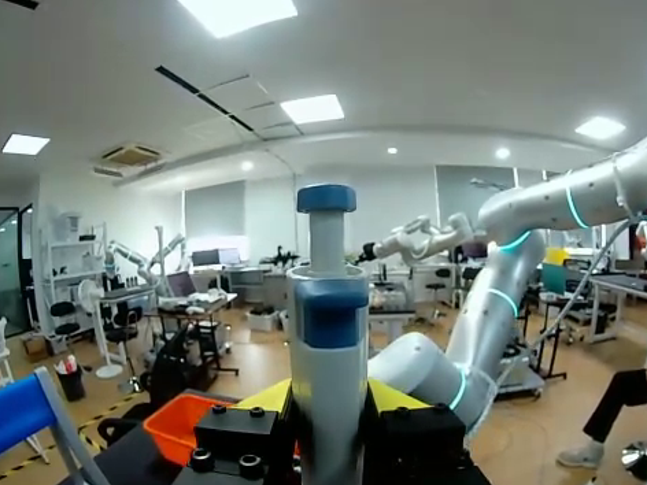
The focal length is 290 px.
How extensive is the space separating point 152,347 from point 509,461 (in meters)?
3.34

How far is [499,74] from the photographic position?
1917 millimetres

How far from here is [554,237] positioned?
14.259ft

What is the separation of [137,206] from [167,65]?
13.329 feet

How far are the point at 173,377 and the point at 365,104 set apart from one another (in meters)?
2.96

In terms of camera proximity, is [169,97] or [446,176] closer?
[169,97]

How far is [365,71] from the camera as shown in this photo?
220.0 cm

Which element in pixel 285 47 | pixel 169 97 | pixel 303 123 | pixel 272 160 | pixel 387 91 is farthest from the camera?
pixel 272 160

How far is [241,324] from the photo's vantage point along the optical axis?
13.238 ft

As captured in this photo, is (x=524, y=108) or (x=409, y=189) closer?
(x=524, y=108)

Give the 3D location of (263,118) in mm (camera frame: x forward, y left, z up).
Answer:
(3090, 679, 1438)

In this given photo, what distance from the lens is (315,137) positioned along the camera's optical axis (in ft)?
11.97

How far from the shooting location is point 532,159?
3.83 m

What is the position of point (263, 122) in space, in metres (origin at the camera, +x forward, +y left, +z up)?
(3.190, 0.698, 1.428)

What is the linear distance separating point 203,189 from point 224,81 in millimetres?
3881

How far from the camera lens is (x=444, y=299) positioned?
182.84 inches

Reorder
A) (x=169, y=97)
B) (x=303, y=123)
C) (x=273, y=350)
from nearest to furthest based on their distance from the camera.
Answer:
(x=169, y=97)
(x=273, y=350)
(x=303, y=123)

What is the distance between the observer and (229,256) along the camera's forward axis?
18.053 feet

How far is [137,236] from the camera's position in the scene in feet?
15.90

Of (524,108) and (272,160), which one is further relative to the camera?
(272,160)

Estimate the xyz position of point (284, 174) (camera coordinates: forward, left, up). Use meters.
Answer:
(5.350, 0.729, 1.283)

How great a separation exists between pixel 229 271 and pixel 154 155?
103.35 inches

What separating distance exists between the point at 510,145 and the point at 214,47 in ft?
12.63
